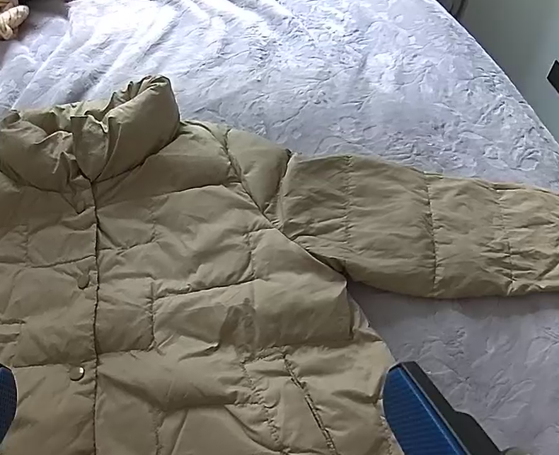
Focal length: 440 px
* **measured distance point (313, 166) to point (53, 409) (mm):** 370
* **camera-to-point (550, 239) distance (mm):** 479
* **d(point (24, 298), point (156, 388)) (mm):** 189
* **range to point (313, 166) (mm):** 499
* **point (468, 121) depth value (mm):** 600
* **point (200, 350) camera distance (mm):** 377
